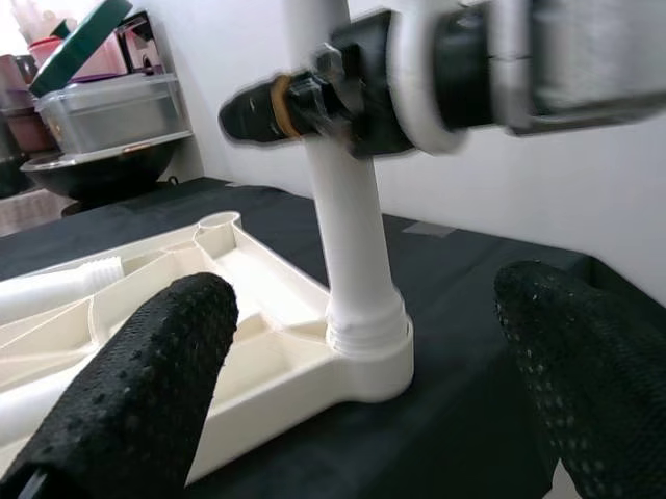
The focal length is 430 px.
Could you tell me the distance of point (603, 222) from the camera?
388mm

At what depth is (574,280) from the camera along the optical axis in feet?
0.28

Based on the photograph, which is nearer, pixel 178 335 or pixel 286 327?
pixel 178 335

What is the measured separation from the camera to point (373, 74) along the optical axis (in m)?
0.17

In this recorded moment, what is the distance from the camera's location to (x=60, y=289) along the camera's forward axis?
14.35 inches

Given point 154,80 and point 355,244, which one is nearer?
point 355,244

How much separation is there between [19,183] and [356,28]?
3.375ft

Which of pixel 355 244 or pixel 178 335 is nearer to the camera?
pixel 178 335

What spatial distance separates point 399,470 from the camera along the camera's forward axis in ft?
0.76

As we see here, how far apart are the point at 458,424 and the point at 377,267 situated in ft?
0.37

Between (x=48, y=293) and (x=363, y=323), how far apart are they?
0.29 meters

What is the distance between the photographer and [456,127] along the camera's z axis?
166 millimetres

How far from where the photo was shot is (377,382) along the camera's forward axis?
0.26 metres

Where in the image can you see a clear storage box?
(110, 104)

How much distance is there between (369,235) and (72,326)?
253 millimetres

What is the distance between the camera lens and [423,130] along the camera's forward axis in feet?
0.54

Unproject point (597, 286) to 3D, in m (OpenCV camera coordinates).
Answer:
(0.253, 0.036, 0.402)

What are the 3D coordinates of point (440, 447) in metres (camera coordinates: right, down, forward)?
(0.062, 0.119, 0.250)
